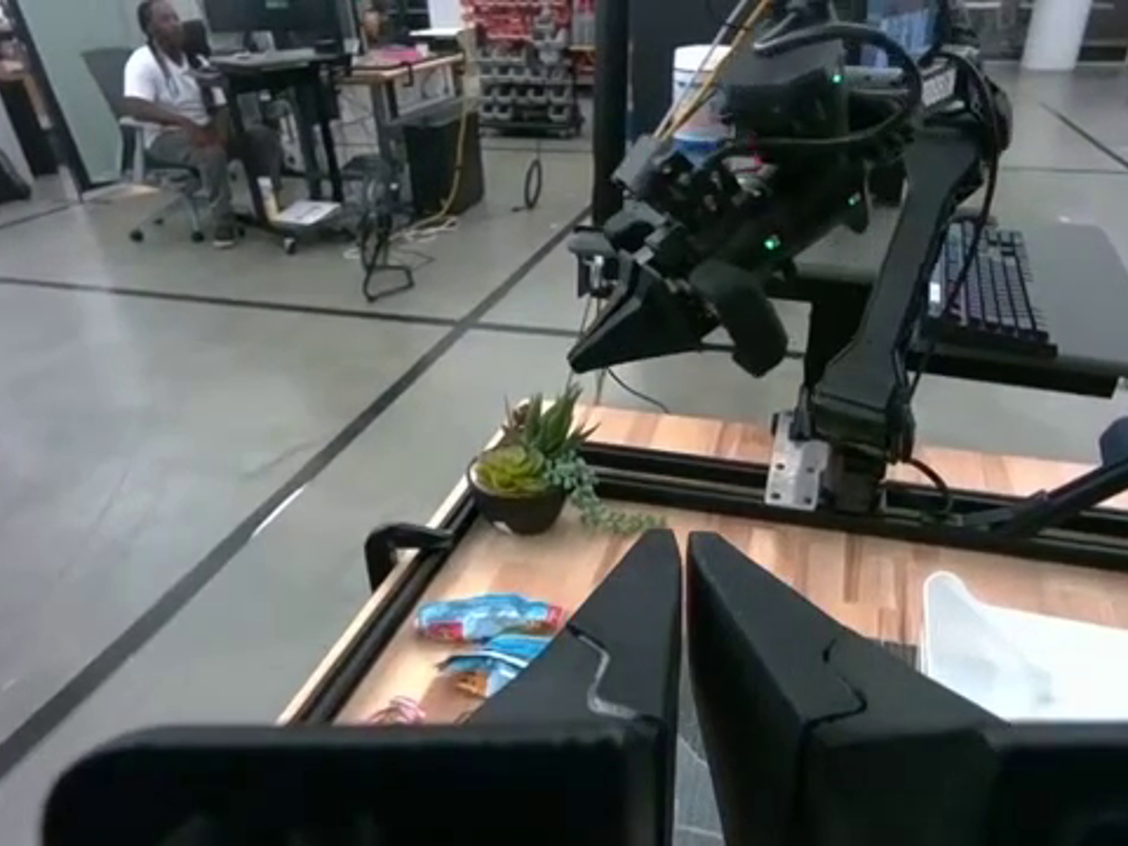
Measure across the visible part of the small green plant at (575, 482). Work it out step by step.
Actual size ≈ 15.4 cm
Opposite edges: (524, 401), (606, 531)
Size in pixels = √((606 − 524)² + (531 − 401)²) = 154 px
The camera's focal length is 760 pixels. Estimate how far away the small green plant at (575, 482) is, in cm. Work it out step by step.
Depth = focal length × actual size / size in pixels = 760 × 15.4 / 154 = 76.0 cm
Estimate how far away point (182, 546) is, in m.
2.059
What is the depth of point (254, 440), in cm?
250.6
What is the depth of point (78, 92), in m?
4.576
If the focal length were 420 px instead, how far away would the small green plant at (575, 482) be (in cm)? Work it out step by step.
Depth = focal length × actual size / size in pixels = 420 × 15.4 / 154 = 42.0 cm
